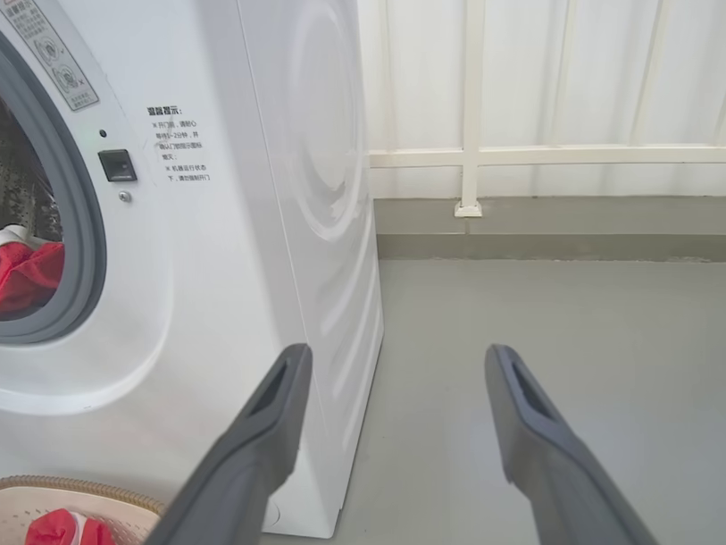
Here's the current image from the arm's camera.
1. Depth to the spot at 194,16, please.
0.233 metres
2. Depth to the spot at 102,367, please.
0.411 metres
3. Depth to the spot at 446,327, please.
0.816 metres
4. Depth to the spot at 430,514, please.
0.506 metres
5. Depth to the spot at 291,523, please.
0.471 metres
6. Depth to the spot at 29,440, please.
0.471 metres
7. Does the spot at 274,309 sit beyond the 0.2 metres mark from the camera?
Yep
